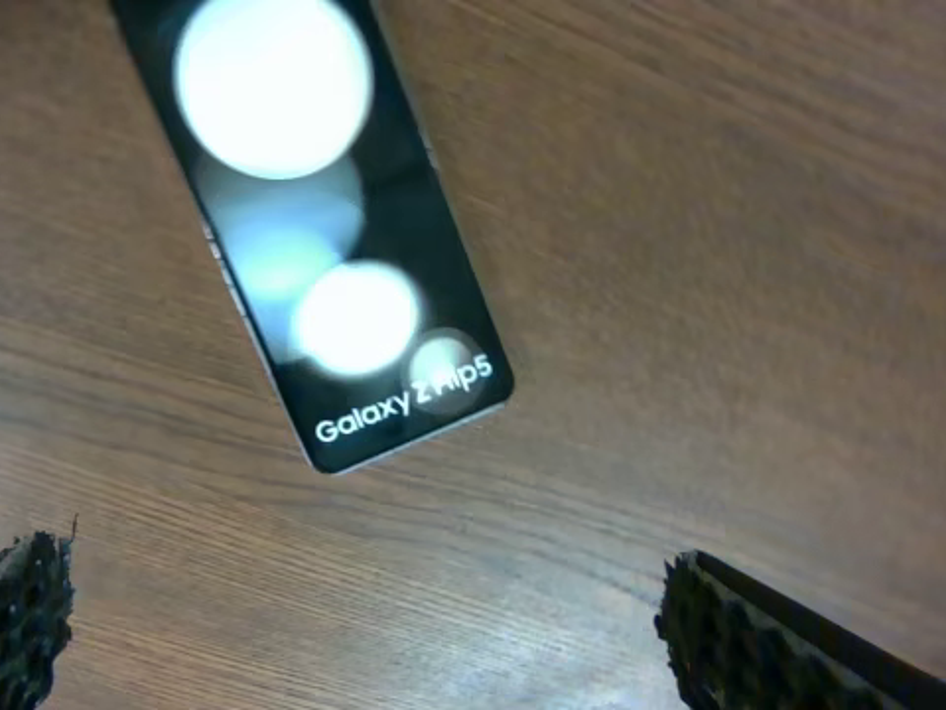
[INFO] end effector to the phone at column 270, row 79 axial: 13.3 centimetres
[INFO] lateral move to align with the phone: left: 3.1 centimetres
[INFO] wrist cam up-down from the tool axis to the phone: up: 6.3 centimetres
